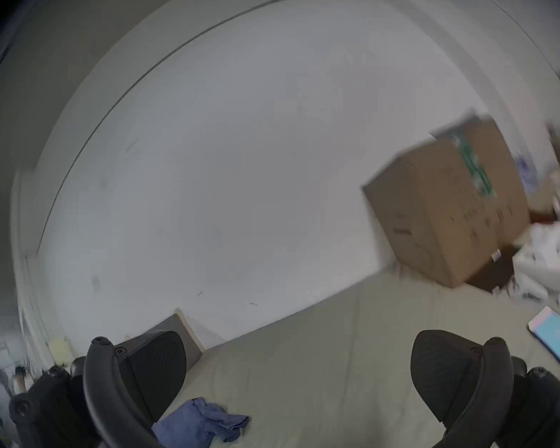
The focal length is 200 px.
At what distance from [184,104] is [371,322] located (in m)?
1.884

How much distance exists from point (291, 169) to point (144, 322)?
1.776m

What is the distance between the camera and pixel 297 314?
4.087 ft

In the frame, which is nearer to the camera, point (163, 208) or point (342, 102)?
point (342, 102)

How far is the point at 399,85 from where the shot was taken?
107.4cm

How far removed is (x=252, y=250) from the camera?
1.256m

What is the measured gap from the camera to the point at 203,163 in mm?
1335

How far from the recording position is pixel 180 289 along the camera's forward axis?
1.355 meters

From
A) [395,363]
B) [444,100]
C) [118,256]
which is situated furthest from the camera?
[118,256]

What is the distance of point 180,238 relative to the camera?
1.362m

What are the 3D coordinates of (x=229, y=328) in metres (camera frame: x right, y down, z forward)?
(-0.367, 0.726, 1.281)

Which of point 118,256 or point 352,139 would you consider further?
point 118,256

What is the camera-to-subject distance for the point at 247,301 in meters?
1.259

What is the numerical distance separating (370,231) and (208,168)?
3.710 feet

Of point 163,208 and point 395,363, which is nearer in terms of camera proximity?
point 395,363

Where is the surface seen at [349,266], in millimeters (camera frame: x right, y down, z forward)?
(413, 249, 1139)

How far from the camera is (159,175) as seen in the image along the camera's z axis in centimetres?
141.4

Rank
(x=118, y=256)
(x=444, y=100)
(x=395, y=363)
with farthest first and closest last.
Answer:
(x=118, y=256) > (x=444, y=100) > (x=395, y=363)

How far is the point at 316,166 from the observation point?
46.77 inches

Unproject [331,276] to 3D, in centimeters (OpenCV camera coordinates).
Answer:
(30.4, 31.3, 115.9)

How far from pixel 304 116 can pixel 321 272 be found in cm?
99.2

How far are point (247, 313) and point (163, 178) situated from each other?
1173 millimetres

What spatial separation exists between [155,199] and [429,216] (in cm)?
170.8
